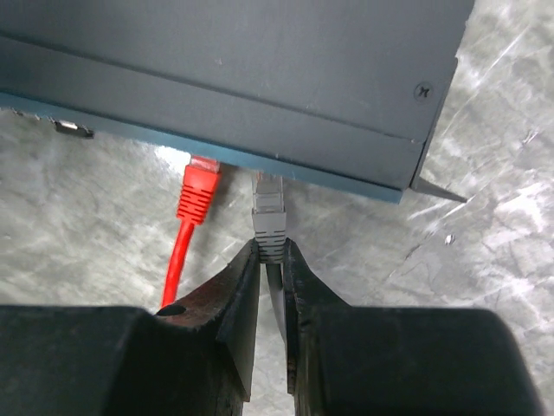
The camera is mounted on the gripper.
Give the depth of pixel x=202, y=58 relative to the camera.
9.9 centimetres.

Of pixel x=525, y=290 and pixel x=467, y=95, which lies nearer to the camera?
Pixel x=467, y=95.

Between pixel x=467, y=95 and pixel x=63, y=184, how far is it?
18.1 centimetres.

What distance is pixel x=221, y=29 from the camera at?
9.7 centimetres.

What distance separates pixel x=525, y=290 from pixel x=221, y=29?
18.0 centimetres.

